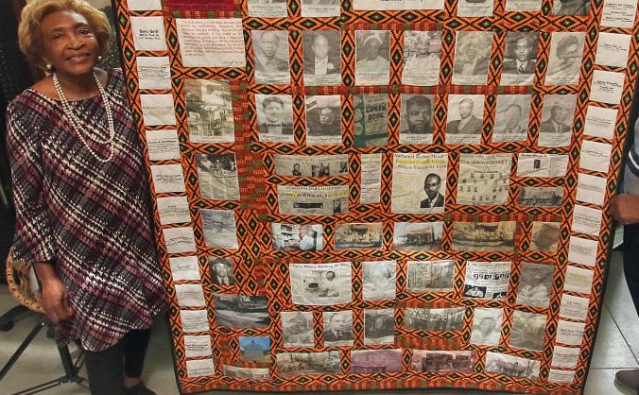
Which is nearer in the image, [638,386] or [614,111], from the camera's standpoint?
[614,111]

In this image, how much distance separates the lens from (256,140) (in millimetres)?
2100

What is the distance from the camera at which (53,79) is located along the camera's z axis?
1965 mm

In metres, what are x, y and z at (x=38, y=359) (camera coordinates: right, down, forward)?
(-1.25, 0.72, 2.97)

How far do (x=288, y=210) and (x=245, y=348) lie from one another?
0.66m

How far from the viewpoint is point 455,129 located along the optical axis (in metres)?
2.02

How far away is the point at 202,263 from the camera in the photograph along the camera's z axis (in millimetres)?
2335

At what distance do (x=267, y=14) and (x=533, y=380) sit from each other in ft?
5.81

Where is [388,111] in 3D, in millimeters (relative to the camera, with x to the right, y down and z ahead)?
(234, -289, 2018)

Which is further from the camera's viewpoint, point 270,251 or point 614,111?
point 270,251

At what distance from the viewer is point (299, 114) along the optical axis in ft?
6.69

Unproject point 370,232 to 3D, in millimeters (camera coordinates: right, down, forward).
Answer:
(191, 129, 2234)

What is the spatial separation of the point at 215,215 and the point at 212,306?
40 centimetres

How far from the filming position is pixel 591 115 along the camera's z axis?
1.93 meters

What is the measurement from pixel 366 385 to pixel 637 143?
1.44m

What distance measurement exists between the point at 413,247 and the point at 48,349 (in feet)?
6.03

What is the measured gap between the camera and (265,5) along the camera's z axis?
74.7 inches

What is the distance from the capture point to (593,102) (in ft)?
6.28

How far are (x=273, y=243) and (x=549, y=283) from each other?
105cm

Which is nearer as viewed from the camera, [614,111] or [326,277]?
[614,111]

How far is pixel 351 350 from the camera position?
8.17ft
